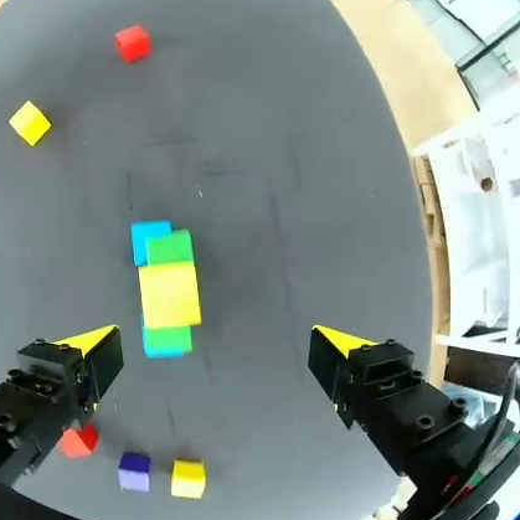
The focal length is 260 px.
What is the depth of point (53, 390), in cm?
5.4
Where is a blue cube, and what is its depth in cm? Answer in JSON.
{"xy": [152, 228], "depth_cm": 19.3}
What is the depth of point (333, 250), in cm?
24.4
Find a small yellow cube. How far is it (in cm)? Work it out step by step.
Position in the image: (169, 284)
Endpoints: (142, 298), (198, 293)
Span in pixels = sqrt((198 - 142)**2 + (298 - 293)**2) = 56 px
Physical span ~ 3.0 cm
Distance from the camera = focal length * physical span / span in pixels = 260 * 3.0 / 56 = 13.9 cm
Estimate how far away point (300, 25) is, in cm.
28.3
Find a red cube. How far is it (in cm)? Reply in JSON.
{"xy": [133, 41], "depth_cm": 21.4}
